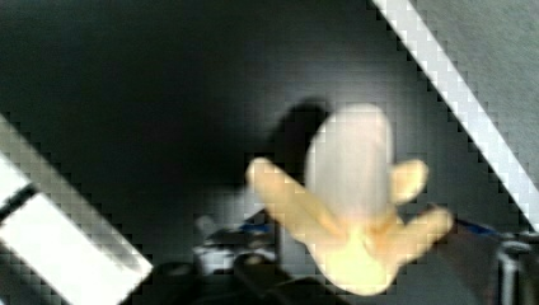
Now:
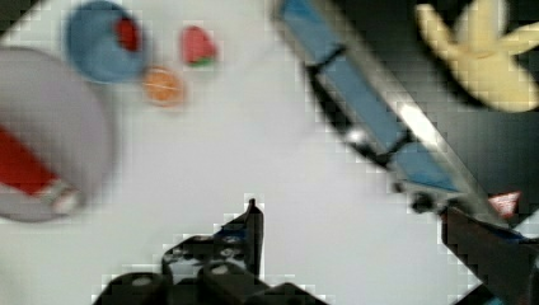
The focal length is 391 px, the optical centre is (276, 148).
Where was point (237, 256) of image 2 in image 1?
on the gripper
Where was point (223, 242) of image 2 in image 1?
on the gripper
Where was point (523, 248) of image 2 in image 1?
on the gripper
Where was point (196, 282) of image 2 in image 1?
on the gripper
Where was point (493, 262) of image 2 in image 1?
on the gripper
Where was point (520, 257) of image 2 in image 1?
on the gripper
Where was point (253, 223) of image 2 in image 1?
on the gripper
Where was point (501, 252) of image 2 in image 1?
on the gripper
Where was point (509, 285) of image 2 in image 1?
on the gripper
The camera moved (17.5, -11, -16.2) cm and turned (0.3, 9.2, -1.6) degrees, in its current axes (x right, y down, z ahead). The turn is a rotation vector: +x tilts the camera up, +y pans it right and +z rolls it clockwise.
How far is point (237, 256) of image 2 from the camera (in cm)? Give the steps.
Match in image 1: it moves with the camera, so can't triangulate
Depth by eye ~ 11.2 cm
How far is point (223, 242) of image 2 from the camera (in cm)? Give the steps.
Match in image 1: it moves with the camera, so can't triangulate
Depth by eye ~ 12.1 cm
